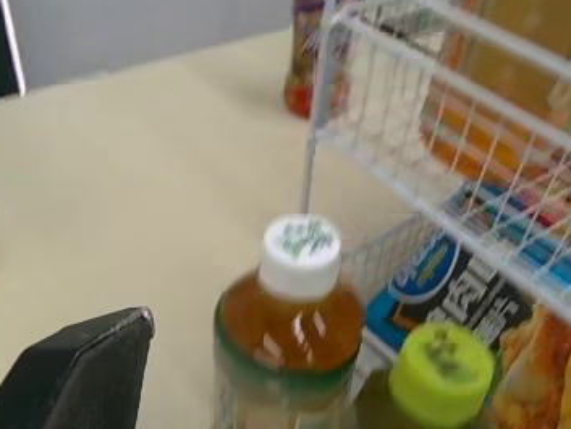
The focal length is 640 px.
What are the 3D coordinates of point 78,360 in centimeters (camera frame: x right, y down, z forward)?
(-2.4, 1.7, 7.5)

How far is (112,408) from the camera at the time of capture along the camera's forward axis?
0.270 feet

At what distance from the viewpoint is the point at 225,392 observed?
0.267 meters

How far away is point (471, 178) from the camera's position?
10.88 inches

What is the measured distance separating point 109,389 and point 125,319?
12 mm

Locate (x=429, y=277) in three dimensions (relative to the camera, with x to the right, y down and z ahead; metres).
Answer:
(0.078, 0.035, 0.342)

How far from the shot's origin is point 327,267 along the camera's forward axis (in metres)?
0.229

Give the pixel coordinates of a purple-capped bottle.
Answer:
[312, 20]

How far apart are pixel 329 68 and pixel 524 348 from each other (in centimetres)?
16.0

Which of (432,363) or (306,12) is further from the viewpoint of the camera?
(306,12)

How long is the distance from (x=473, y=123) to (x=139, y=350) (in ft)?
0.658

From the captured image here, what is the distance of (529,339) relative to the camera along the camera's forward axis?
11.64 inches

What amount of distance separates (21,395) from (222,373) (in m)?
0.199

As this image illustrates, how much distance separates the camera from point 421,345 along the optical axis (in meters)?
0.200

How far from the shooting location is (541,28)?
0.230 meters

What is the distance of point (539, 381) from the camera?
0.956ft

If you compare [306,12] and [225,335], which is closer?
[225,335]

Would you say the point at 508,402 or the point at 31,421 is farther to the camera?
the point at 508,402
